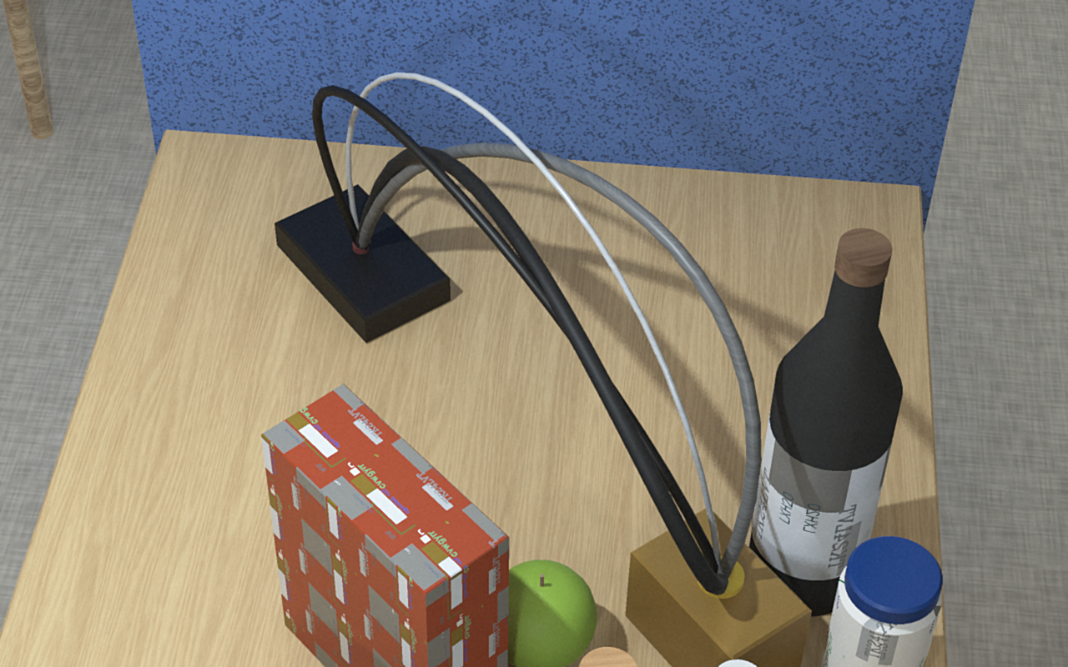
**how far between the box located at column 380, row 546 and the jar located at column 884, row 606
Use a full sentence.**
A straight line from the box located at column 380, row 546 to the jar located at column 884, row 606 would be 0.30 m long.

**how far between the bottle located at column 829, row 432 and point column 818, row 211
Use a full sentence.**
A straight line from the bottle located at column 829, row 432 to point column 818, row 211 would be 0.43 m long.

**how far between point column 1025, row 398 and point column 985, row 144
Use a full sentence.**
A straight line from point column 1025, row 398 to point column 985, row 144 would be 0.43 m long.

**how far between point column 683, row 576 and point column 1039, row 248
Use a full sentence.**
A straight line from point column 683, row 576 to point column 1039, row 248 would be 1.34 m long.

